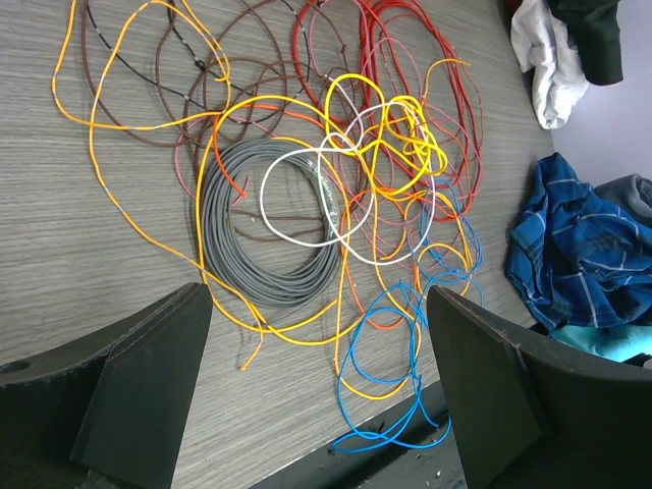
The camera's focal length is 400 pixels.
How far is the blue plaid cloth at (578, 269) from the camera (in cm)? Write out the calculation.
Physical span ≈ 19.6 cm
Endpoints: (578, 181), (578, 325)
Apparent span = 325 - 181 = 144 px
Distance = focal length × physical span / apparent span = 400 × 19.6 / 144 = 54.4 cm
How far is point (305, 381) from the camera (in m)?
0.292
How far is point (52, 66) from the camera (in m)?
0.217
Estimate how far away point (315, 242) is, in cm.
31.5
